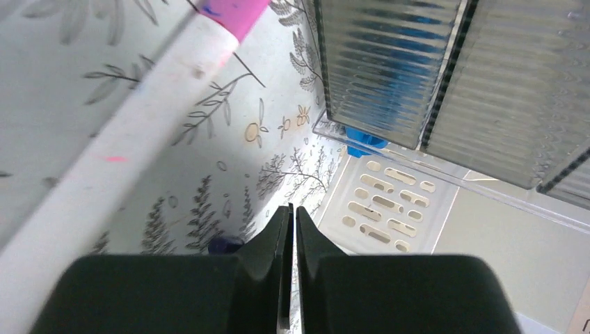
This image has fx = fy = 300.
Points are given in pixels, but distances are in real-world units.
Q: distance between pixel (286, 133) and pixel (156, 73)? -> Approx. 0.082 metres.
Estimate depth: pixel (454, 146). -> Approx. 0.123 metres.
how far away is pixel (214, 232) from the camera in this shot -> Approx. 0.124 metres.
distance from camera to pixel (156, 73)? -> Approx. 0.071 metres.
